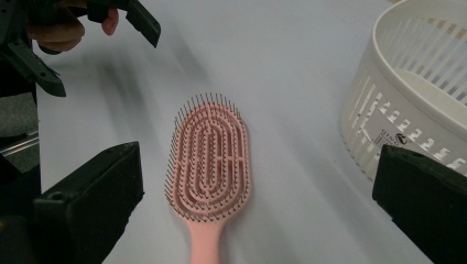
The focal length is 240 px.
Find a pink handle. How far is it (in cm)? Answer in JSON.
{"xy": [206, 231], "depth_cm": 17.6}
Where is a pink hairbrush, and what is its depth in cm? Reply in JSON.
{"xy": [208, 186], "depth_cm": 20.0}
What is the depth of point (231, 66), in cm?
30.6
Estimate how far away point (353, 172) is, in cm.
21.4
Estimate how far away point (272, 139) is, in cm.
24.0
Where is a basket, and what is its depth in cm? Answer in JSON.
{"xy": [404, 111], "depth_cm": 14.1}
